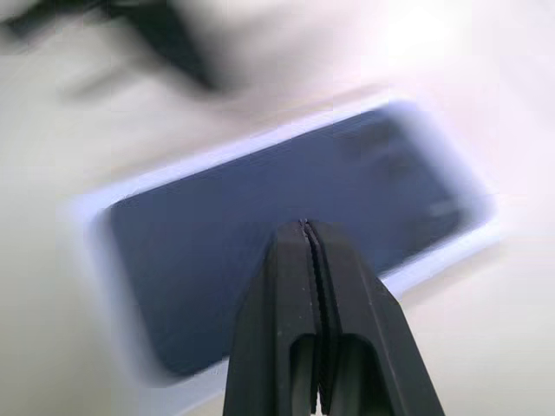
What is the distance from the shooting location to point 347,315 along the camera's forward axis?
0.200ft

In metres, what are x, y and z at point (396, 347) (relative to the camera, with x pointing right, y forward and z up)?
(0.022, 0.060, -0.025)

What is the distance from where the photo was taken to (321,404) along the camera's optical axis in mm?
70

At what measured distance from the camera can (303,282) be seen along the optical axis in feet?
0.220

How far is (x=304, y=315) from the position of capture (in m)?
0.061

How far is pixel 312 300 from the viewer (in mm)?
66

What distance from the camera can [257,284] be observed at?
2.74 inches

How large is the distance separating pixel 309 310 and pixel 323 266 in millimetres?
12

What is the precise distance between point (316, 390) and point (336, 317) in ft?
0.048

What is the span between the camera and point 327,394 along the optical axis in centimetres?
6.6

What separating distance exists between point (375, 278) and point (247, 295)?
2.7 centimetres

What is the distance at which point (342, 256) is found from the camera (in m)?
0.072

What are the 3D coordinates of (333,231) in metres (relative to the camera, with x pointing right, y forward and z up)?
(0.014, 0.081, -0.006)

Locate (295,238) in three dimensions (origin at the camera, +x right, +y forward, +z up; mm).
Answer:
(5, 79, -7)

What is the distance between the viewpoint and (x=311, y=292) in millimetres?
68
